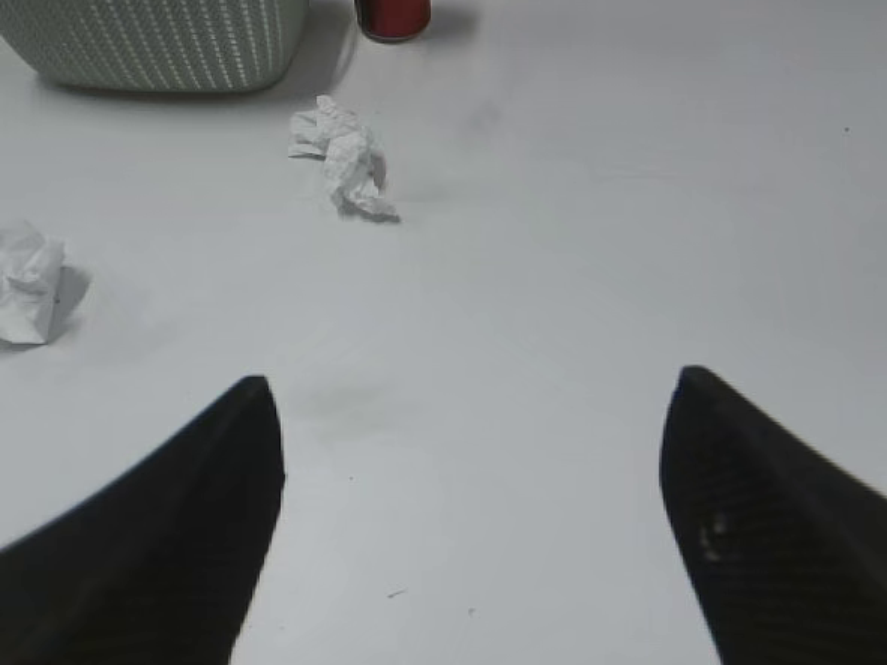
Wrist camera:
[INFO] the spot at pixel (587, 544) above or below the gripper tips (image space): below
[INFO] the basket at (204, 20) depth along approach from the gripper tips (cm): 36.8
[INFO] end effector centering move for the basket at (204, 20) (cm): left 15.4 / up 3.1
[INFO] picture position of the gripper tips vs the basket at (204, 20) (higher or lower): lower
